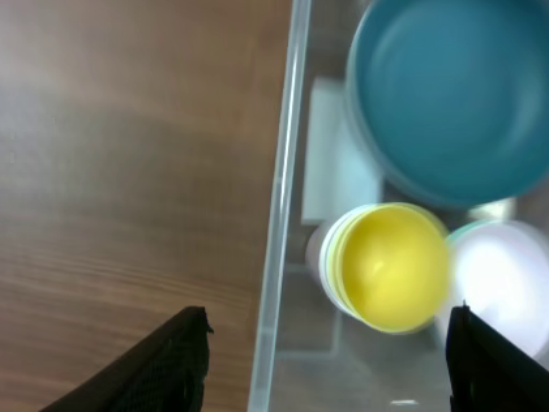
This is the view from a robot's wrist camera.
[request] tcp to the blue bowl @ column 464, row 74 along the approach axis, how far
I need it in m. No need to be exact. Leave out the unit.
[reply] 0.30
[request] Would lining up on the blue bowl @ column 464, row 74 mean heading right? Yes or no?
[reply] yes
